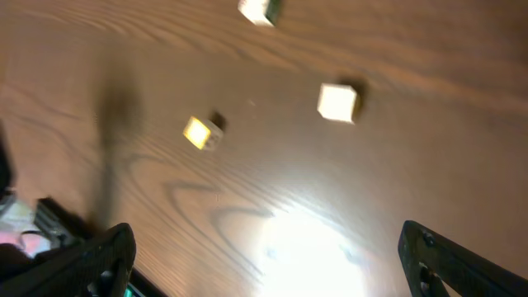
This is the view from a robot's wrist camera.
If you packed items into a bag while scanning the picture left to right, would the whitish block located at (338,95) go in after the cube located at (204,134)?
=> yes
Would sliding the cube located at (204,134) rightward in the image start closing the horizontal gap to the whitish block located at (338,95)?
=> yes
